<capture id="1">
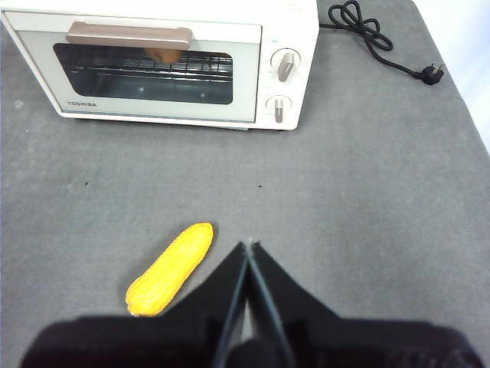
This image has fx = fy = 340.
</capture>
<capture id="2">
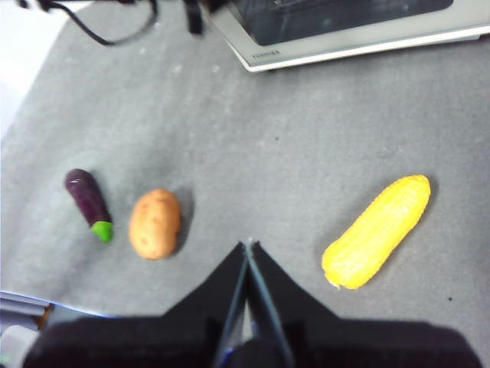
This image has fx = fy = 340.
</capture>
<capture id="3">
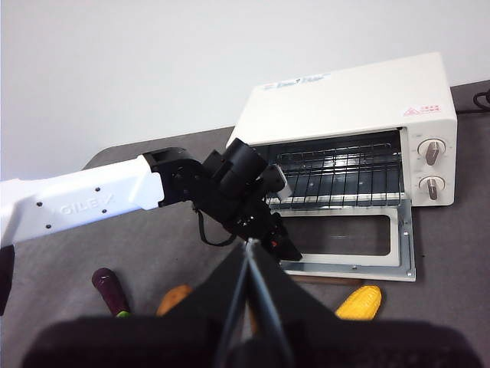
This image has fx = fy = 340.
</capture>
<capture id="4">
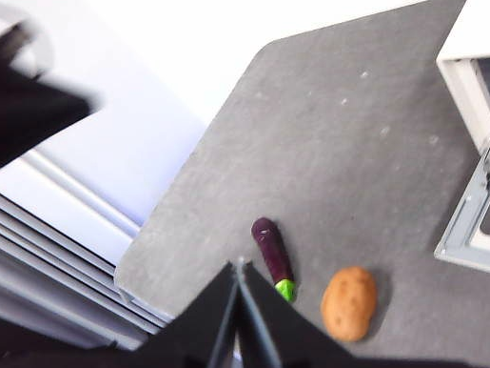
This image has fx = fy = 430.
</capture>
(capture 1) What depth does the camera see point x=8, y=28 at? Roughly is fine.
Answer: 393 mm
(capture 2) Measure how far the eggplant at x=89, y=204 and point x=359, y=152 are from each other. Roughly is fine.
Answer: 405 mm
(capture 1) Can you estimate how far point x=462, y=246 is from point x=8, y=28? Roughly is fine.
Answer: 629 mm
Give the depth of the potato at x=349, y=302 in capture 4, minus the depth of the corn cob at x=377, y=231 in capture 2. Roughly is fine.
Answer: 216 mm
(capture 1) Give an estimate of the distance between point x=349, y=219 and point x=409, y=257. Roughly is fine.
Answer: 89 mm
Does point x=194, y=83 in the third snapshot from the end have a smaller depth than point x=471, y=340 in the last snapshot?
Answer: no
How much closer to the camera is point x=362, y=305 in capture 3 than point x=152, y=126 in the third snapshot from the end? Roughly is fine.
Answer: 115 mm
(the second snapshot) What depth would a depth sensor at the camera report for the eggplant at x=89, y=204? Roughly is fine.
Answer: 535 mm
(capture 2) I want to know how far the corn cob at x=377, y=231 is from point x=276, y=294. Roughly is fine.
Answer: 240 mm
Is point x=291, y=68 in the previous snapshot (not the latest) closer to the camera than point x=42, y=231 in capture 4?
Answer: yes
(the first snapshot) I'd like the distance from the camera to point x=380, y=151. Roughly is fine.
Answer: 555 mm
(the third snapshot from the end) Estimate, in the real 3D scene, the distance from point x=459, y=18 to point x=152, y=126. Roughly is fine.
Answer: 461 mm
